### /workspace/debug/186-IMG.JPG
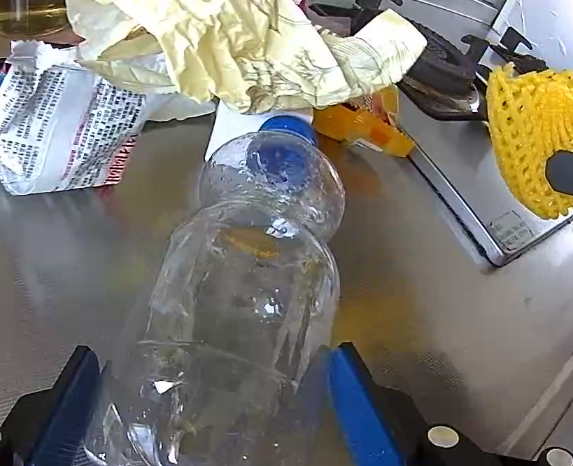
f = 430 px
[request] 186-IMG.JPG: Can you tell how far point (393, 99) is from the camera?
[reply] It's roughly 11.0 inches from the lens.
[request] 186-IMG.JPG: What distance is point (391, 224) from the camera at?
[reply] Roughly 9.6 inches from the viewpoint.
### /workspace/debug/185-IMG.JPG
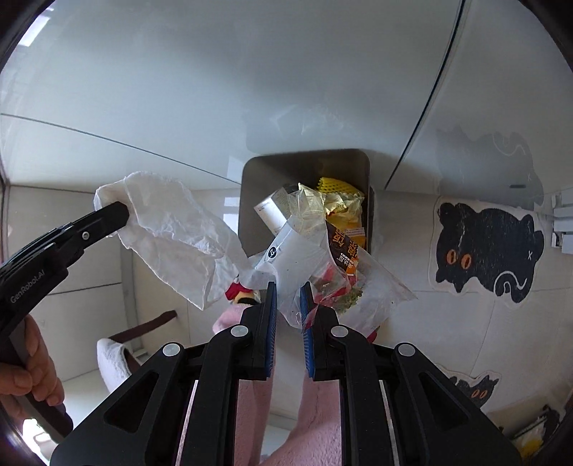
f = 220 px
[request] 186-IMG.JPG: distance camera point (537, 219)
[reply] Somewhere near 11.9 inches.
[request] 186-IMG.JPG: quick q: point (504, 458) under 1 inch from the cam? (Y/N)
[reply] N
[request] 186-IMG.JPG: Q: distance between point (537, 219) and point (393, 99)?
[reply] 6.0 inches
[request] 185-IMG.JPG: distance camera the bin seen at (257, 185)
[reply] Roughly 14.1 inches from the viewpoint.
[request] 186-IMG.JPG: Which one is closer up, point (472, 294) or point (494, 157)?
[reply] Point (472, 294) is nearer.
